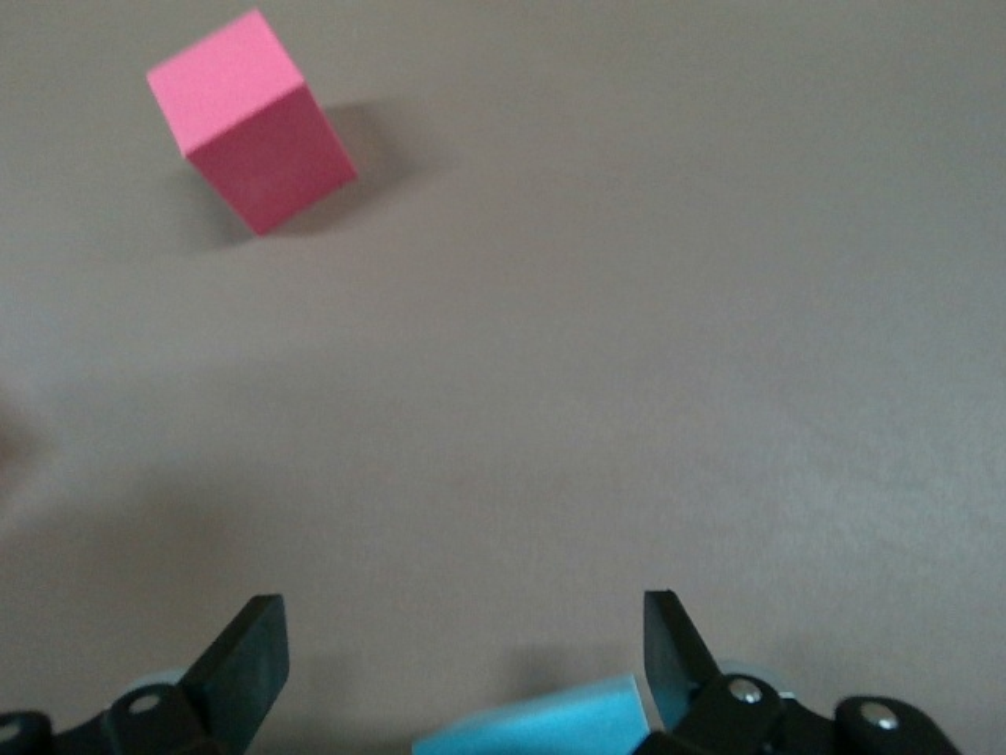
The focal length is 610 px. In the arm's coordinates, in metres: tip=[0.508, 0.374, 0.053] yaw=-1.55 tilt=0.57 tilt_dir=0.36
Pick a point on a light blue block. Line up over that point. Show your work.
Light blue block: at (594, 719)
Spot straight below the gripper: (509, 612)
Offset right in the picture: about 0.032 m
Offset up in the picture: about -0.028 m
Picture right, in the arm's axes = (cos(yaw), sin(yaw)) = (cos(-1.55), sin(-1.55)) = (0.021, -1.000)
Picture up, in the arm's axes = (-sin(yaw), cos(yaw)) = (1.000, 0.021)
Move = offset right * picture right + offset up * picture up = 0.032 * (0.021, -1.000) + (-0.028) * (1.000, 0.021) = (-0.027, -0.033) m
Goal = tip + move = (0.508, 0.374) + (-0.027, -0.033) = (0.481, 0.341) m
Length of the move = sqrt((-0.027)^2 + (-0.033)^2) = 0.043 m
Already lined up (within 0.02 m)? 0.043 >= 0.02, so no
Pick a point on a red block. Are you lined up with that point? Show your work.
Red block: at (245, 118)
Spot straight below the gripper: (509, 612)
Offset right in the picture: about -0.095 m
Offset up in the picture: about 0.189 m
Picture right, in the arm's axes = (cos(yaw), sin(yaw)) = (cos(-1.55), sin(-1.55)) = (0.021, -1.000)
Picture up, in the arm's axes = (-sin(yaw), cos(yaw)) = (1.000, 0.021)
Move = offset right * picture right + offset up * picture up = -0.095 * (0.021, -1.000) + 0.189 * (1.000, 0.021) = (0.187, 0.099) m
Goal = tip + move = (0.508, 0.374) + (0.187, 0.099) = (0.695, 0.473) m
Length of the move = sqrt(0.187^2 + 0.099^2) = 0.212 m
Lined up (within 0.02 m)? 0.212 >= 0.02, so no
